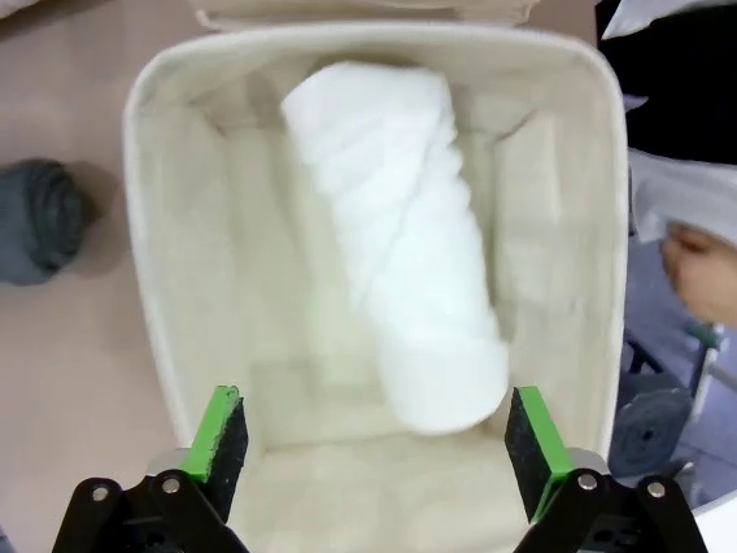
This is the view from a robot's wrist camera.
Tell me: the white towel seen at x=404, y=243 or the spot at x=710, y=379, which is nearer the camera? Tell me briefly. Closer: the white towel seen at x=404, y=243
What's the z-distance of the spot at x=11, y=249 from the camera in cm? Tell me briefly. The spot at x=11, y=249 sits about 21.4 cm away.
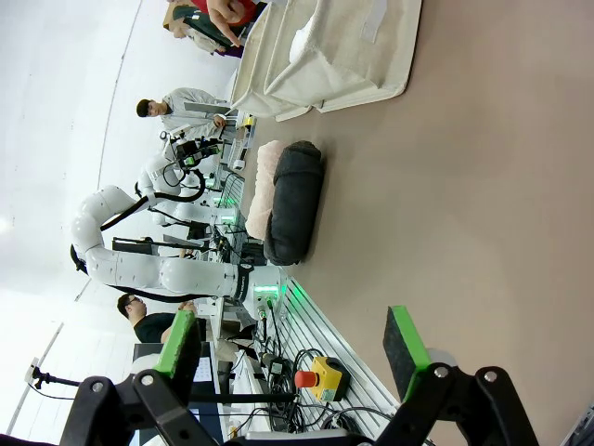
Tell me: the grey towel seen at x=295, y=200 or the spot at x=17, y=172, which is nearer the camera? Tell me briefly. Closer: the grey towel seen at x=295, y=200
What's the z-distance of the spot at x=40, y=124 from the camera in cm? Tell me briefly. The spot at x=40, y=124 sits about 371.9 cm away.
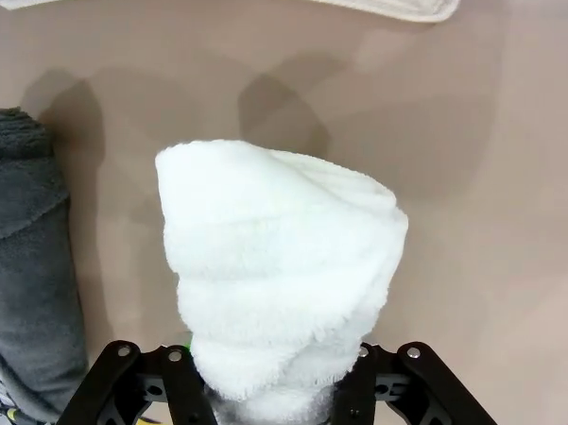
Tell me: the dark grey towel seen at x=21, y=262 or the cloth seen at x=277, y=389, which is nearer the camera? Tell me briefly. Closer: the cloth
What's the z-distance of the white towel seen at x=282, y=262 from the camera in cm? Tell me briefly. The white towel seen at x=282, y=262 sits about 8.5 cm away.
